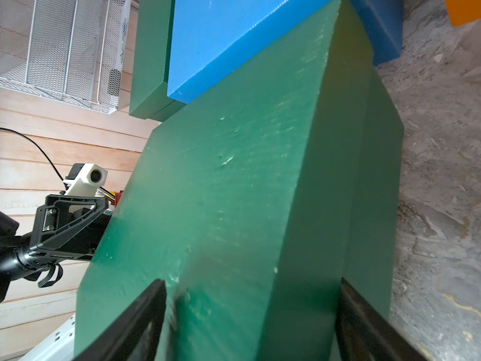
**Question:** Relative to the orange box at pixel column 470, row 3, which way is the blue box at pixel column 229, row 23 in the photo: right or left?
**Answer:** Left.

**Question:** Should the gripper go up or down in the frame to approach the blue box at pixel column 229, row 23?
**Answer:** Up.

